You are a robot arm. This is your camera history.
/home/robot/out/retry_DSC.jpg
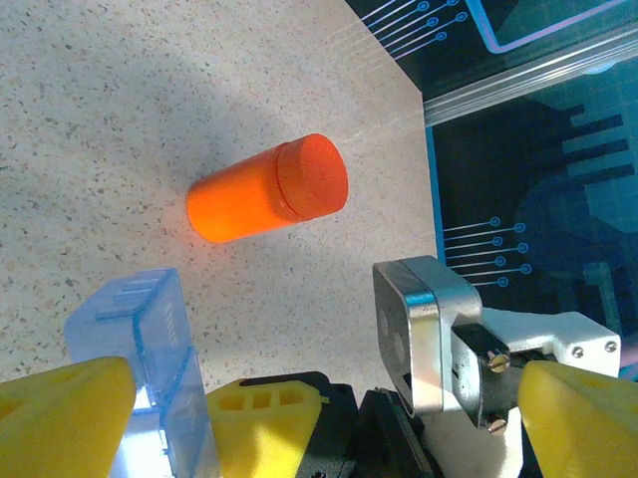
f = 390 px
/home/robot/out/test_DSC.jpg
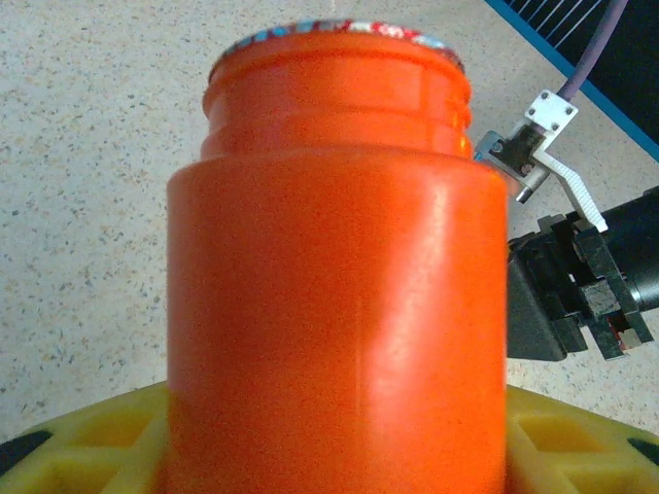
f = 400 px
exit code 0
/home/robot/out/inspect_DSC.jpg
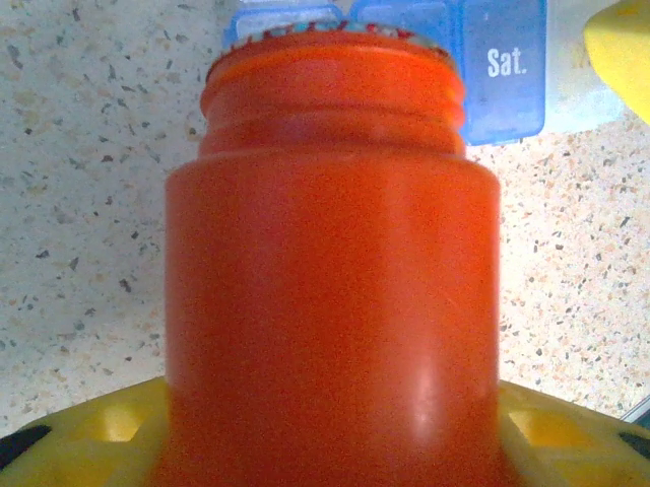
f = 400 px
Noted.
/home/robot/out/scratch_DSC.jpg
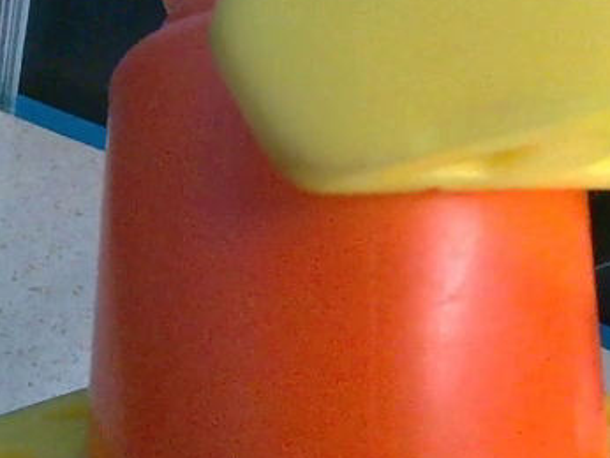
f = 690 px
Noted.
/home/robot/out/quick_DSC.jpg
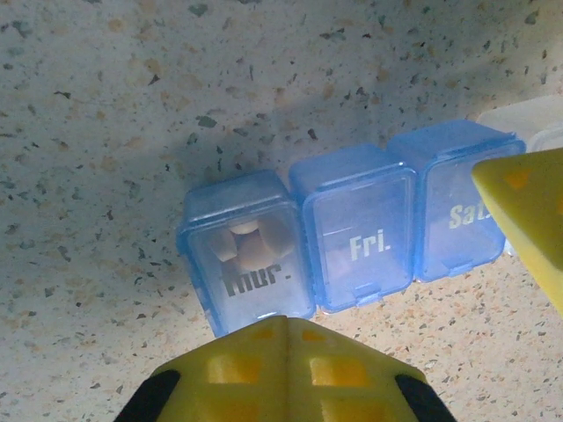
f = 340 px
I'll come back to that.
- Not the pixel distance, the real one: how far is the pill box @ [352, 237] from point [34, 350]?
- About 10 centimetres.
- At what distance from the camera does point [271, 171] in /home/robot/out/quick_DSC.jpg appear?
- About 10 centimetres.
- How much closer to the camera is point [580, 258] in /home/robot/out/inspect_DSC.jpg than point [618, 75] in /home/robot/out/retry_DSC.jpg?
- 47 centimetres.
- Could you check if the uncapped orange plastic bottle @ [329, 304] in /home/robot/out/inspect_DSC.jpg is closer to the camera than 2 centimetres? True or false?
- False.
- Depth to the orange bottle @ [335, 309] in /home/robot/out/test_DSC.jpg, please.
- About 5 centimetres.
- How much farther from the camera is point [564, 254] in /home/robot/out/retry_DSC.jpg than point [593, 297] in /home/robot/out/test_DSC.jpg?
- 44 centimetres.
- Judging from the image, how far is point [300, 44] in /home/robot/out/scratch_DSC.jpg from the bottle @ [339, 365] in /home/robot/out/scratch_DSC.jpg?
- About 2 centimetres.
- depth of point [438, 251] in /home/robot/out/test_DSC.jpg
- About 5 centimetres.
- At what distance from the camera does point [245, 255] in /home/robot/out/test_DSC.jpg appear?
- About 5 centimetres.
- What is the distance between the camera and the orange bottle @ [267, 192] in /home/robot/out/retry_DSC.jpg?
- About 24 centimetres.
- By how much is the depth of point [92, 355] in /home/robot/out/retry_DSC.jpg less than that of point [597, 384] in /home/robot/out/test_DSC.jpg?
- 21 centimetres.
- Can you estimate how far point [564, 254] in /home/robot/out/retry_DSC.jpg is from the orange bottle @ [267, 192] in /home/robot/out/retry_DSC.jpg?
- About 58 centimetres.
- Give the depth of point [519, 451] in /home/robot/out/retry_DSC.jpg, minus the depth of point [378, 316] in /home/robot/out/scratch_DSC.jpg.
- 6 centimetres.
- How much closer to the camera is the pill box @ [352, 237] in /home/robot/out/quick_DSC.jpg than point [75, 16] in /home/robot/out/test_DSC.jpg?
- 21 centimetres.
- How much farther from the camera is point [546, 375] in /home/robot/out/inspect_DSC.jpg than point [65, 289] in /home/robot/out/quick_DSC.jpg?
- 7 centimetres.
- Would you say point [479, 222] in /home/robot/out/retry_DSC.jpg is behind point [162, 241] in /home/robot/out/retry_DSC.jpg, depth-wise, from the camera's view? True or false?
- True.
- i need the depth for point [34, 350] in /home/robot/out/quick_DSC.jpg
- About 10 centimetres.
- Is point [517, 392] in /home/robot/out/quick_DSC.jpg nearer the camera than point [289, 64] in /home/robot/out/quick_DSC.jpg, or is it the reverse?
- Point [289, 64] in /home/robot/out/quick_DSC.jpg.
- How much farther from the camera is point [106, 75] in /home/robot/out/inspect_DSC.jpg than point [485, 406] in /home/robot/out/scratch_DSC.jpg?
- 5 centimetres.
